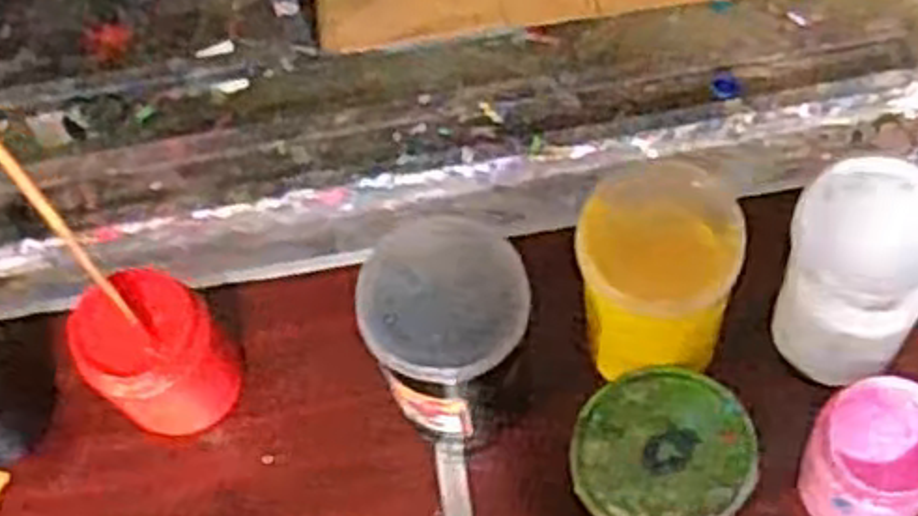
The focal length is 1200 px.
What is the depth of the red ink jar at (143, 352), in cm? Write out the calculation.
Edges: (88, 286), (224, 421)
Real size ≈ 12.6 cm
Size in pixels = √((224 − 88)² + (421 − 286)²) = 192 px
Depth = focal length × real size ÷ size in pixels = 1200 × 12.6 ÷ 192 = 78.8 cm
